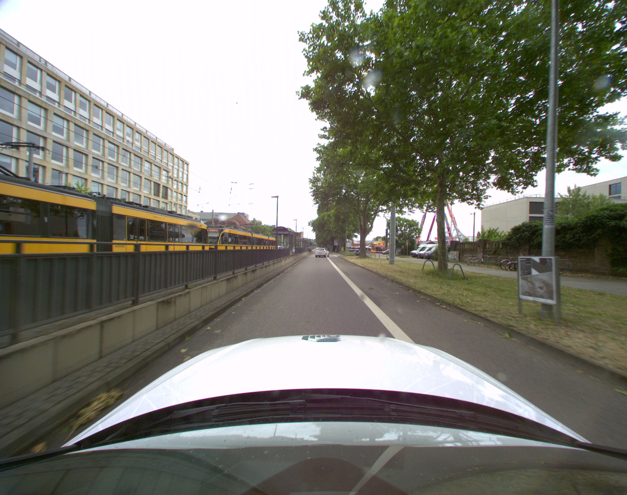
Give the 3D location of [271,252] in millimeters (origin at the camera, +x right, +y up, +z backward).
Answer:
(-2806, -413, -14304)

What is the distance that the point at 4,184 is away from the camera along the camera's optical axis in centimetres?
809

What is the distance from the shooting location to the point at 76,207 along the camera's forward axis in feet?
33.8

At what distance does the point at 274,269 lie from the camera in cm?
1454

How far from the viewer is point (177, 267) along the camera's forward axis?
4699mm

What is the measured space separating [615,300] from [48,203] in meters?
18.9

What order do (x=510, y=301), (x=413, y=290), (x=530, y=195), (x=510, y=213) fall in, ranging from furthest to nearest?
(x=510, y=213) > (x=530, y=195) > (x=413, y=290) > (x=510, y=301)

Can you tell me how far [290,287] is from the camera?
8.84 metres

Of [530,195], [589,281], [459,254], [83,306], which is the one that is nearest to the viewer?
[83,306]

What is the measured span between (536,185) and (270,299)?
1394 centimetres

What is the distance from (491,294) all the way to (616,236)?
38.1ft

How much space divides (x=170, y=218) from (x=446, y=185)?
61.4 ft

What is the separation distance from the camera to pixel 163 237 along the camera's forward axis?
1634cm

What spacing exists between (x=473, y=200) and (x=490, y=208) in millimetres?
61758

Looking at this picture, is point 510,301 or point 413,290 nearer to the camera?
point 510,301

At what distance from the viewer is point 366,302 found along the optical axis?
6598 mm

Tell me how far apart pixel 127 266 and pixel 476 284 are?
10.5 m

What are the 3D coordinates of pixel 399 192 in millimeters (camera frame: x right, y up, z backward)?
(5765, 3795, -16697)

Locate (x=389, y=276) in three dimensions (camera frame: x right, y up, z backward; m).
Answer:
(3.44, -1.45, -11.33)

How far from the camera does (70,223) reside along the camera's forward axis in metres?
12.2

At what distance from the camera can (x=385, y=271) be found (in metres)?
13.2

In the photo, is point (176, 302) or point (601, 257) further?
point (601, 257)

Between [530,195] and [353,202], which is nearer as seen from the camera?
[353,202]
